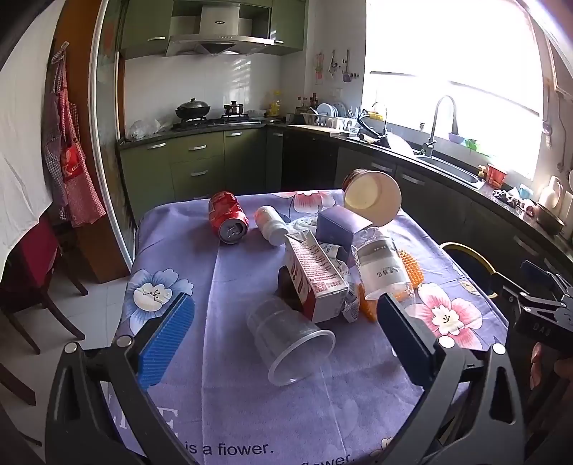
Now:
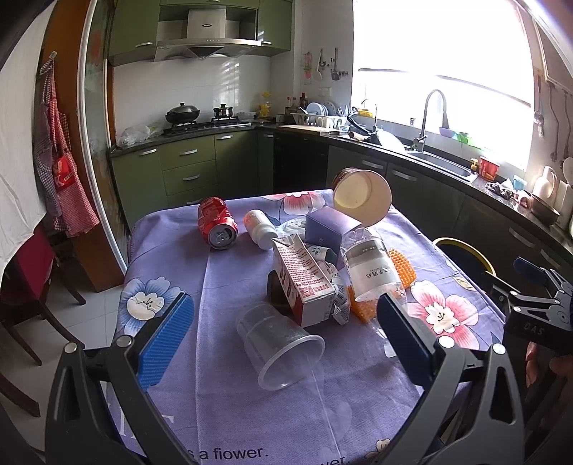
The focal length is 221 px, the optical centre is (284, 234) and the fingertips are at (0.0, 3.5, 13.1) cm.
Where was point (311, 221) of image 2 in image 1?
[323, 219]
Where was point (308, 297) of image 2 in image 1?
[321, 292]
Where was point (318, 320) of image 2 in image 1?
[328, 316]
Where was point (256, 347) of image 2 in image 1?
[266, 340]
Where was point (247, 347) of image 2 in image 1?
[257, 341]
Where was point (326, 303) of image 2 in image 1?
[338, 299]
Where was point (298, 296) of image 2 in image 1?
[311, 291]
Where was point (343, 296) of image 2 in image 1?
[354, 294]
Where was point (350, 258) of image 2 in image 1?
[361, 256]
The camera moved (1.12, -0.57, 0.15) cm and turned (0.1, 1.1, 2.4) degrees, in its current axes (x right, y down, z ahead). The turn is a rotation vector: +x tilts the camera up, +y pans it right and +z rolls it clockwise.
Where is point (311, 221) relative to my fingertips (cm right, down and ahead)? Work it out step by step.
Same point in image 1: (323, 219)
Lens distortion: small
Without the rotation = (323, 219) rotated by (-0.1, -1.1, -2.4) degrees = (318, 218)
Disparity in x = 318 - 311 = 7 px, too small to triangulate
Depth: about 35.5 cm
Right of the camera = (x - centre x) * depth / focal length = (311 - 284) * 35.5 / 221 = 4.3 cm
Down from the camera = (y - centre y) * depth / focal length = (221 - 234) * 35.5 / 221 = -2.1 cm
Offset = (right, down, depth) - fingertips = (4.3, -2.1, 35.5) - (0.0, 3.5, 13.1) = (4.3, -5.6, 22.4) cm
Between the fingers? no
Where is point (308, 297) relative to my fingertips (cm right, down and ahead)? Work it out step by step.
Same point in image 1: (321, 292)
Lens distortion: small
Without the rotation = (321, 292) rotated by (-0.1, -1.1, -2.4) degrees = (319, 291)
Disparity in x = 319 - 308 = 11 px
Pixels from centre = 319 - 284 = 35 px
Depth = (focal length * move right - pixels from centre * move ahead) / disparity = (221 * 1.12 - 35 * 0.15) / 11 = (247.52 - 5.25) / 11 = 242.27 / 11 = 22.0 cm
Right of the camera: about 2.5 cm
Down from the camera: about 6.5 cm
Offset = (right, down, depth) - fingertips = (2.5, 6.5, 22.0) - (0.0, 3.5, 13.1) = (2.5, 3.0, 8.9) cm
Between the fingers? no
